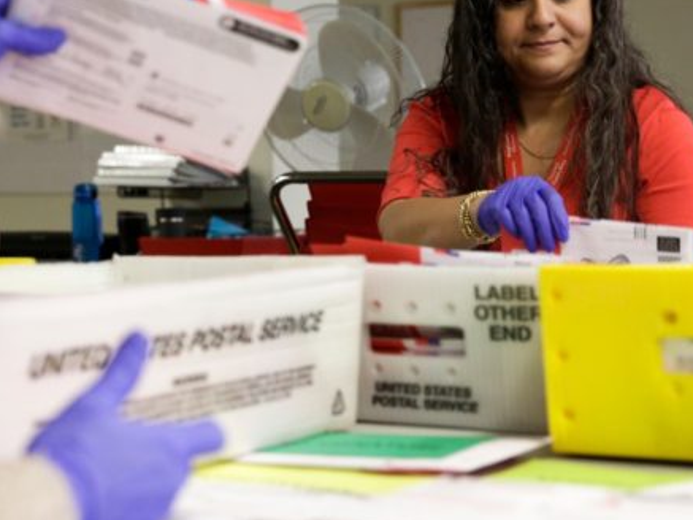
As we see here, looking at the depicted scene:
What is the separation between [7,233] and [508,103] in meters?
3.48

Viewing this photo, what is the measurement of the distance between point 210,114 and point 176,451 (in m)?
0.37

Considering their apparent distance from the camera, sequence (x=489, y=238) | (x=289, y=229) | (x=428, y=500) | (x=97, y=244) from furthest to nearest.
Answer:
(x=97, y=244) → (x=289, y=229) → (x=489, y=238) → (x=428, y=500)

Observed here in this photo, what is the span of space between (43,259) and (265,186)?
0.86m

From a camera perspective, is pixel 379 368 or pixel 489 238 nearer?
pixel 379 368

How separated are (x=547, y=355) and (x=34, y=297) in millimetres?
461

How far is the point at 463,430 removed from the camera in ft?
4.41

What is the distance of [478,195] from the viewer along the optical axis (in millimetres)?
2139

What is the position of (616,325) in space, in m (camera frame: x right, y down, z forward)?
(0.23, 0.06, 1.20)

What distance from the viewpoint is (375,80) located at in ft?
12.6

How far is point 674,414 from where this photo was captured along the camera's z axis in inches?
46.9

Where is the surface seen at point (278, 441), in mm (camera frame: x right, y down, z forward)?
(-61, 162, 1247)

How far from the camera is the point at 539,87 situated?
8.05 feet

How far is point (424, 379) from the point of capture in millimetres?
1361

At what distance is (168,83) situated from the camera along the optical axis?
3.78 feet

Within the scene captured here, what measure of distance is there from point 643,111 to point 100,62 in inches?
54.9

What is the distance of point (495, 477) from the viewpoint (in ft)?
3.64

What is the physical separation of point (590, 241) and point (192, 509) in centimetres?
87

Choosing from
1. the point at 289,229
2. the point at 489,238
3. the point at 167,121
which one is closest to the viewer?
the point at 167,121

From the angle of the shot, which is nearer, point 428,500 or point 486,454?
point 428,500

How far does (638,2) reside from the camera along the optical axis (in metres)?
5.04

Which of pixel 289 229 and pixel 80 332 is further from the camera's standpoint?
pixel 289 229

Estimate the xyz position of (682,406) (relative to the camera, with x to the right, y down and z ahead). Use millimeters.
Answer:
(287, 125, 1188)
